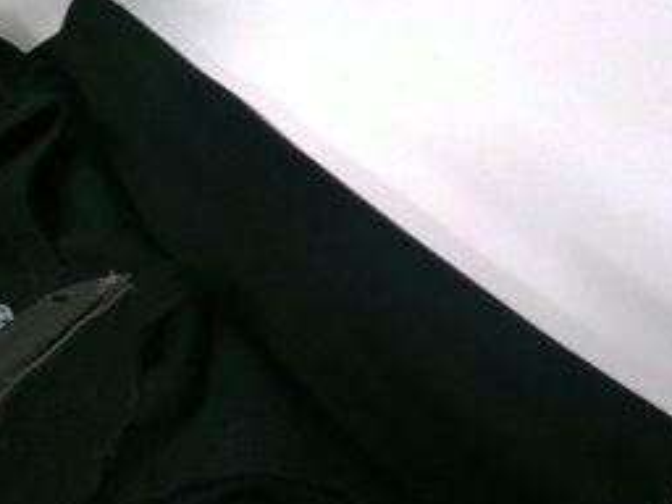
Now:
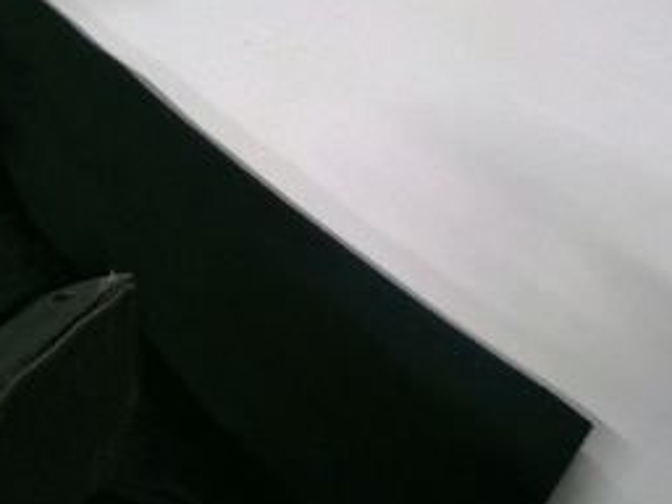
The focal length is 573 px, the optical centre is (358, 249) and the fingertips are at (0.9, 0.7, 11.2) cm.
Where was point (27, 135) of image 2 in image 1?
[143, 155]
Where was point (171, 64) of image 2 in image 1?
[277, 94]
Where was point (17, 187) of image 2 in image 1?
[136, 204]
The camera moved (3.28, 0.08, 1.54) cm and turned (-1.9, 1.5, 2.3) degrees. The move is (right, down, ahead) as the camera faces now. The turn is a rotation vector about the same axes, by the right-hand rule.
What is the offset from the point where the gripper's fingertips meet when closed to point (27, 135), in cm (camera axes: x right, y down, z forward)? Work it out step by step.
In image 1: (143, 155)
Lens distortion: small
Corrected for the turn = (143, 155) rotated by (1.9, -1.5, -2.3) degrees = (120, 143)
Shift in x = 120 - 27 = 93 px
Pixels from centre = 120 - 358 = -238 px
Depth = (focal length * move right - pixels from centre * move ahead) / shift = (573 * 3.28 - (-238) * 1.54) / 93 = (1879.44 - (-366.52)) / 93 = 2245.96 / 93 = 24.2 cm
Right of the camera = (x - centre x) * depth / focal length = (27 - 358) * 24.2 / 573 = -14.0 cm
Down from the camera = (y - centre y) * depth / focal length = (135 - 249) * 24.2 / 573 = -4.8 cm
From the fingertips = (right, down, depth) - fingertips = (-14.0, -4.8, 24.2) - (0.9, 0.7, 11.2) = (-14.9, -5.5, 13.0) cm
Is that point where the fingertips would close? no
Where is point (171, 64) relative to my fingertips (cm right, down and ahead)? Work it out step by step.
In image 1: (277, 94)
Lens distortion: small
Corrected for the turn = (277, 94) rotated by (1.9, -1.5, -2.3) degrees = (254, 76)
Shift in x = 254 - 171 = 83 px
Pixels from centre = 254 - 358 = -104 px
Depth = (focal length * move right - pixels from centre * move ahead) / shift = (573 * 3.28 - (-104) * 1.54) / 83 = (1879.44 - (-160.16)) / 83 = 2039.6 / 83 = 24.6 cm
Right of the camera = (x - centre x) * depth / focal length = (171 - 358) * 24.6 / 573 = -8.0 cm
Down from the camera = (y - centre y) * depth / focal length = (64 - 249) * 24.6 / 573 = -7.9 cm
From the fingertips = (right, down, depth) - fingertips = (-8.0, -7.9, 24.6) - (0.9, 0.7, 11.2) = (-8.9, -8.6, 13.4) cm
Is that point where the fingertips would close? no
